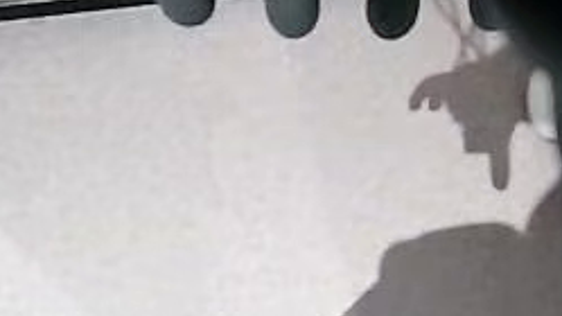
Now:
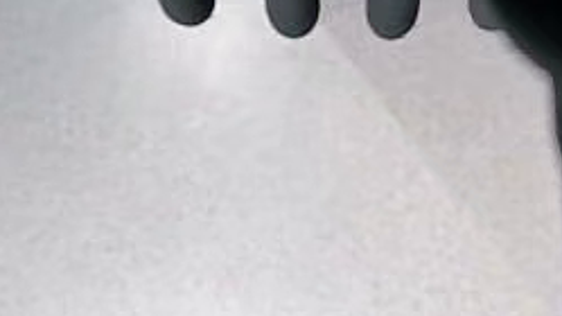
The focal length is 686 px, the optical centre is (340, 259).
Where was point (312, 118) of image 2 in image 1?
out of view
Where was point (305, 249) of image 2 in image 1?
out of view
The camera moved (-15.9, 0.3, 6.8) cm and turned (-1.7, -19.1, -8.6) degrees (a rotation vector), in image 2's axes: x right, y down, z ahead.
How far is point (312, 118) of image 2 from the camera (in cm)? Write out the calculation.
Match in image 1: out of view, so can't triangulate
Depth ~ 61.4 cm
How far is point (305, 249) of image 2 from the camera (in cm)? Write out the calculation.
Match in image 1: out of view, so can't triangulate
Depth ~ 57.7 cm
